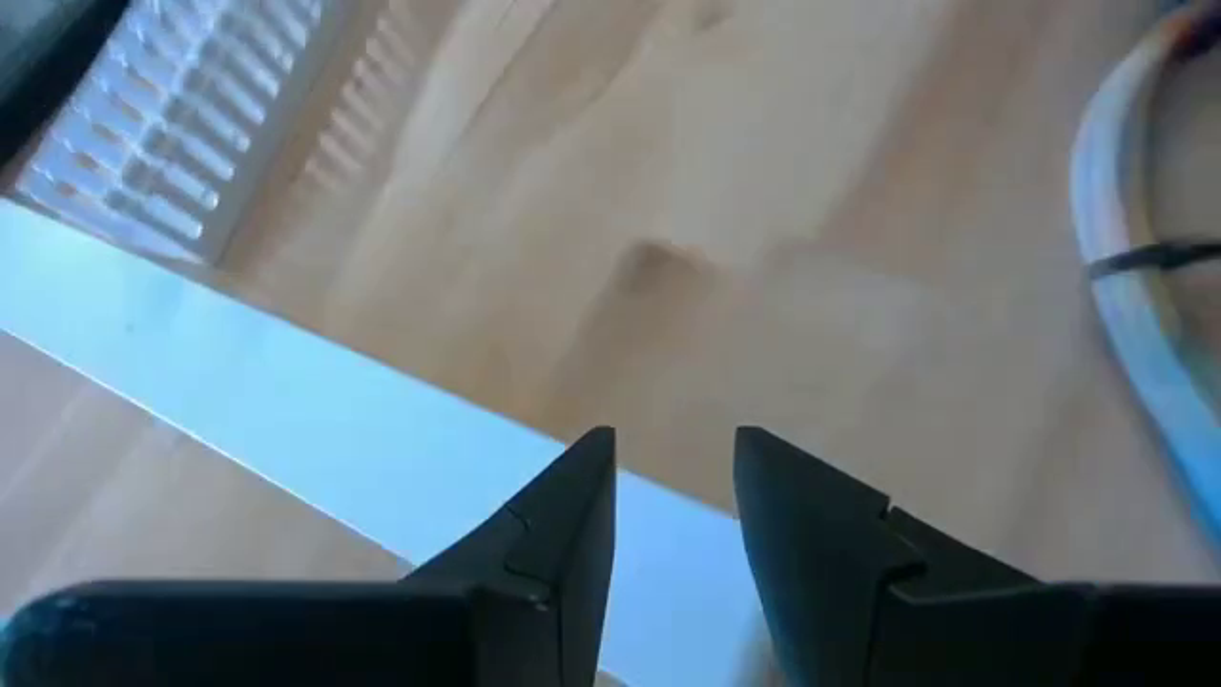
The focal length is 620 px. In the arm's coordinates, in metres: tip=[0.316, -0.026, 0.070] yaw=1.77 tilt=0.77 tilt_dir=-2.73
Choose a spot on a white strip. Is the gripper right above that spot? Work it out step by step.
White strip: at (401, 458)
Where the gripper would land: (707, 518)
Gap right in the picture ≈ -0.058 m
Gap up in the picture ≈ 0.005 m
Picture right, in the arm's axes = (cos(yaw), sin(yaw)) = (cos(1.77), sin(1.77)) = (-0.198, 0.980)
Picture up, in the arm's axes = (-sin(yaw), cos(yaw)) = (-0.980, -0.198)
Move = gap right · picture right + gap up · picture up = -0.058 · (-0.198, 0.980) + 0.005 · (-0.980, -0.198) = (0.007, -0.058) m
New position = tip + move = (0.316, -0.026) + (0.007, -0.058) = (0.323, -0.084) m
Length of the move = √(0.007² + (-0.058)²) = 0.058 m
Lined up (within 0.02 m)? 0.058 ≥ 0.02, so no
